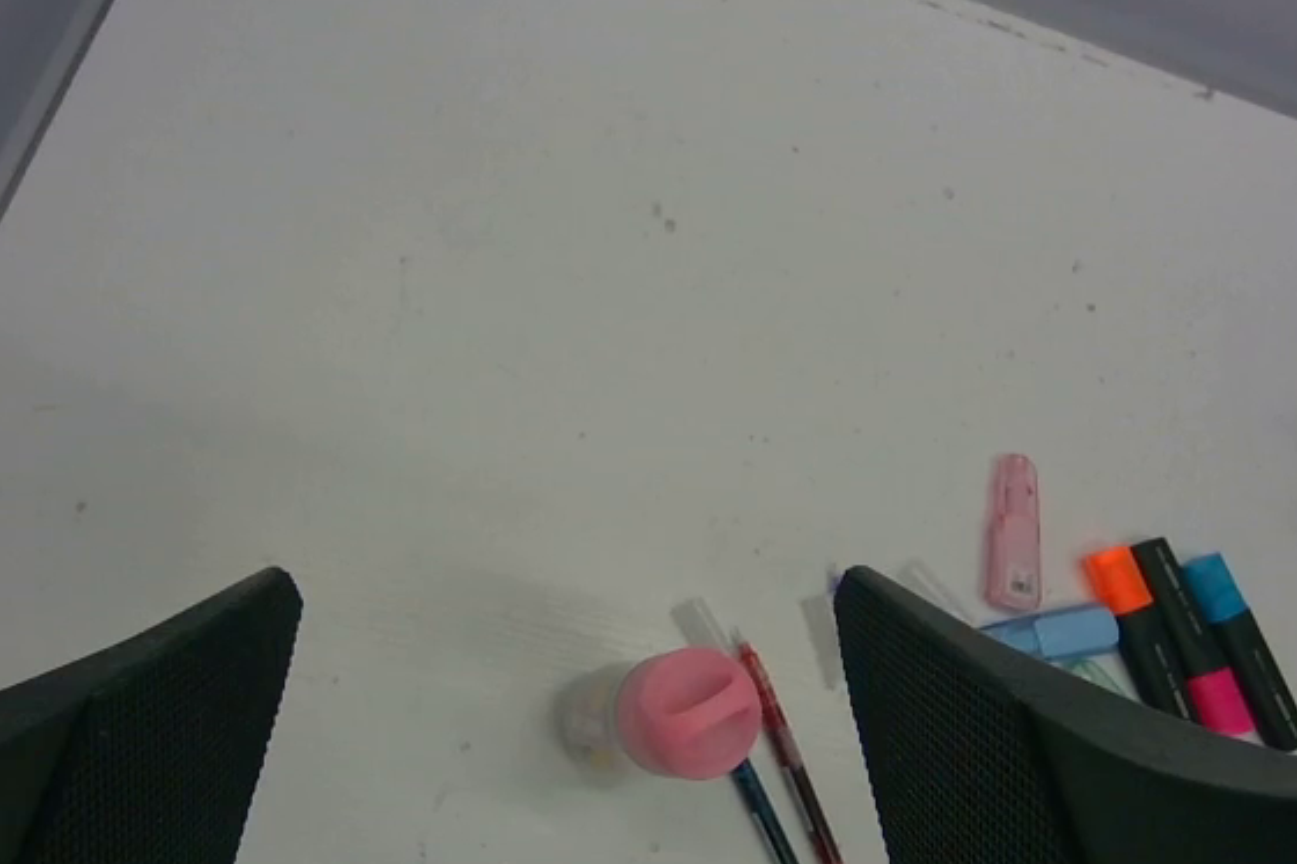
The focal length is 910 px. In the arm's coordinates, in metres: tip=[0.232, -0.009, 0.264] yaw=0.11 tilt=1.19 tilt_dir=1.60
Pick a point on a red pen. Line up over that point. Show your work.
Red pen: at (779, 728)
Going straight down, the gripper lands at: (457, 736)
Offset right in the picture ≈ 0.145 m
Offset up in the picture ≈ 0.004 m
Picture right, in the arm's axes = (cos(yaw), sin(yaw)) = (cos(0.11), sin(0.11)) = (0.994, 0.110)
Picture up, in the arm's axes = (-sin(yaw), cos(yaw)) = (-0.110, 0.994)
Move = offset right × picture right + offset up × picture up = 0.145 × (0.994, 0.110) + 0.004 × (-0.110, 0.994) = (0.144, 0.020) m
Target = tip + move = (0.232, -0.009) + (0.144, 0.020) = (0.376, 0.011) m
Length of the move = √(0.144² + 0.020²) = 0.145 m
Lined up to begin with (within 0.02 m)? 0.145 ≥ 0.02, so no
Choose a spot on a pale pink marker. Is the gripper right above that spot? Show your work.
Pale pink marker: at (1015, 577)
Going straight down, the gripper lands at: (457, 736)
Offset right in the picture ≈ 0.277 m
Offset up in the picture ≈ 0.079 m
Picture right, in the arm's axes = (cos(yaw), sin(yaw)) = (cos(0.11), sin(0.11)) = (0.994, 0.110)
Picture up, in the arm's axes = (-sin(yaw), cos(yaw)) = (-0.110, 0.994)
Move = offset right × picture right + offset up × picture up = 0.277 × (0.994, 0.110) + 0.079 × (-0.110, 0.994) = (0.267, 0.109) m
Target = tip + move = (0.232, -0.009) + (0.267, 0.109) = (0.499, 0.100) m
Length of the move = √(0.267² + 0.109²) = 0.288 m
Lined up (within 0.02 m)? 0.288 ≥ 0.02, so no
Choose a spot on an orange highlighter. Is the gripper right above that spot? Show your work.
Orange highlighter: at (1149, 656)
Going straight down, the gripper lands at: (457, 736)
Offset right in the picture ≈ 0.346 m
Offset up in the picture ≈ 0.040 m
Picture right, in the arm's axes = (cos(yaw), sin(yaw)) = (cos(0.11), sin(0.11)) = (0.994, 0.110)
Picture up, in the arm's axes = (-sin(yaw), cos(yaw)) = (-0.110, 0.994)
Move = offset right × picture right + offset up × picture up = 0.346 × (0.994, 0.110) + 0.040 × (-0.110, 0.994) = (0.340, 0.078) m
Target = tip + move = (0.232, -0.009) + (0.340, 0.078) = (0.572, 0.069) m
Length of the move = √(0.340² + 0.078²) = 0.349 m
Lined up (within 0.02 m)? 0.349 ≥ 0.02, so no
